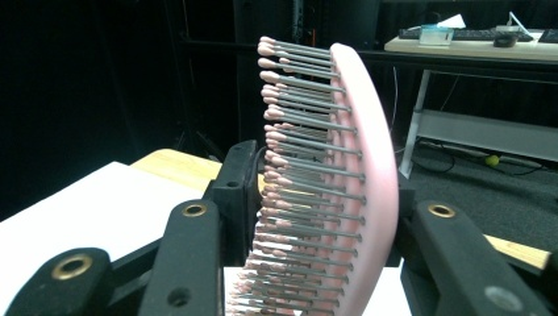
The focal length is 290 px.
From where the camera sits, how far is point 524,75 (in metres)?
0.742

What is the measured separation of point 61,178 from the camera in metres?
1.077

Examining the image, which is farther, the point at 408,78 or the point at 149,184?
the point at 408,78

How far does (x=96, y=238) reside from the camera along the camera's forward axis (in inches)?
13.11

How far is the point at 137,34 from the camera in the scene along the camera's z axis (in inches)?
47.76

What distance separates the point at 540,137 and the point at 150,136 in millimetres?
1816

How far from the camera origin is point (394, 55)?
87.1cm

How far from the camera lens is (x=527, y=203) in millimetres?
1424

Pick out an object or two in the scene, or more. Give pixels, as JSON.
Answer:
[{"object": "pink hairbrush", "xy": [341, 191]}]

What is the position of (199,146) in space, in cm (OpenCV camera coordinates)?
(-41.9, -5.8, 151.9)

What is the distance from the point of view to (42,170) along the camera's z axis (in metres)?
1.012

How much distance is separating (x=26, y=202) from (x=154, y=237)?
3.243 ft

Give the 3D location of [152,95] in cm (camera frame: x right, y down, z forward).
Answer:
(-60.0, -29.6, 135.4)

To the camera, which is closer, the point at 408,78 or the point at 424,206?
the point at 424,206

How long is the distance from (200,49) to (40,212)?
3.308 ft

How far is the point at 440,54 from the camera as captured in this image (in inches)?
34.84

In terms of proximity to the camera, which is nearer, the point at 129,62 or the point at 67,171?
the point at 67,171

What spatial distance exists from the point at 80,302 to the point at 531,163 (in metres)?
2.179
